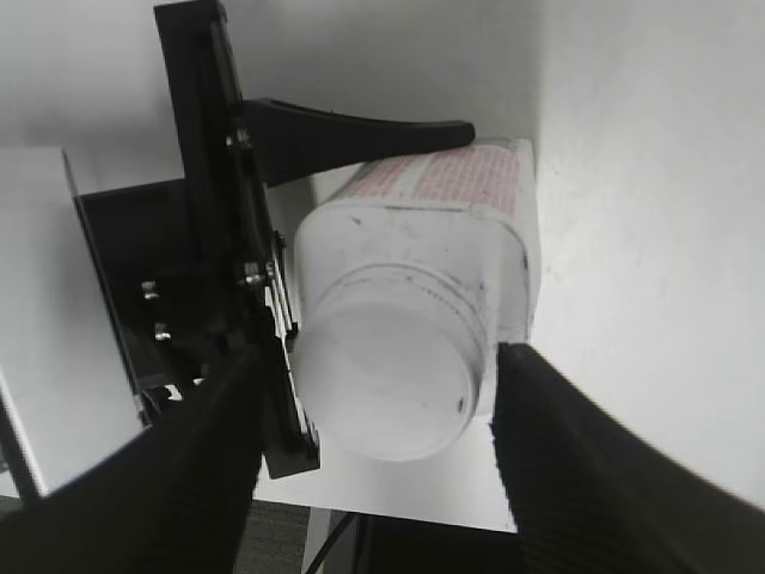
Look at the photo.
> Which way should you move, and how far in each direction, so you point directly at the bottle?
Right 0.3 in and up 0.9 in
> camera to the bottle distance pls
4.8 in
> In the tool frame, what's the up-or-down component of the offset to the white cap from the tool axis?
Up 0.5 in
